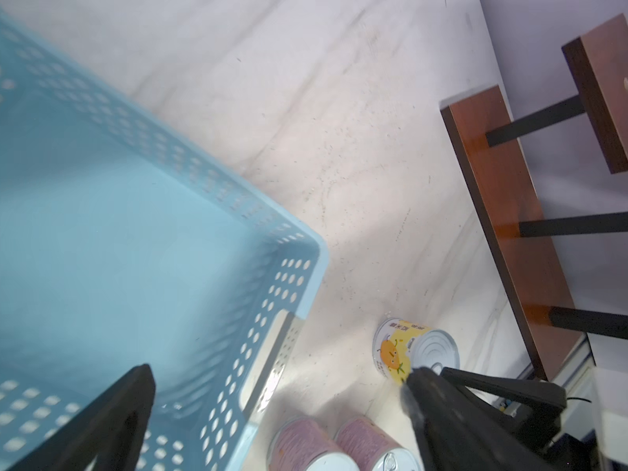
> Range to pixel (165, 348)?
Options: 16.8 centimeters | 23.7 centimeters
23.7 centimeters
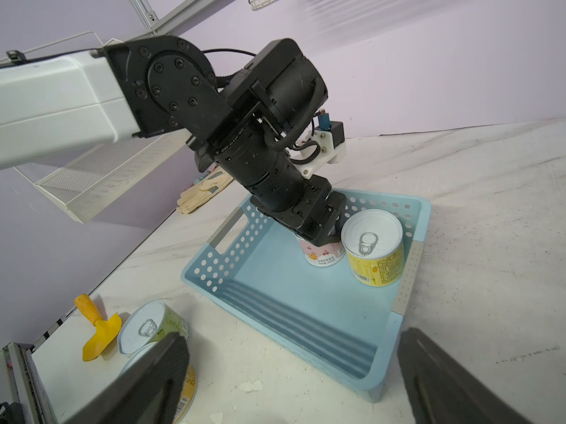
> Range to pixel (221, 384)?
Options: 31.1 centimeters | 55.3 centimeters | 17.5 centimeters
31.1 centimeters
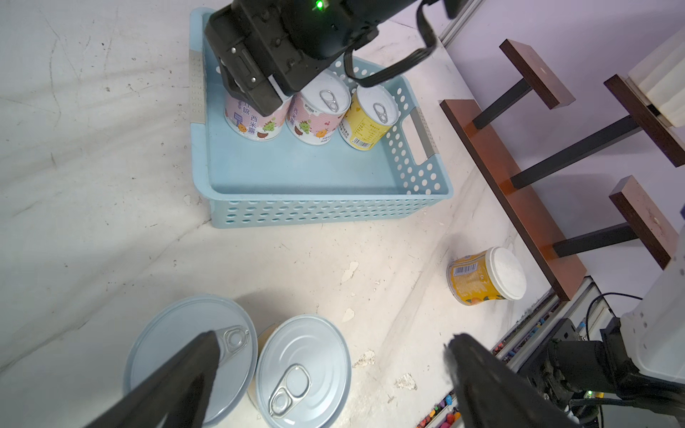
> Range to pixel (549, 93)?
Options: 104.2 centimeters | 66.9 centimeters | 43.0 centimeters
43.0 centimeters
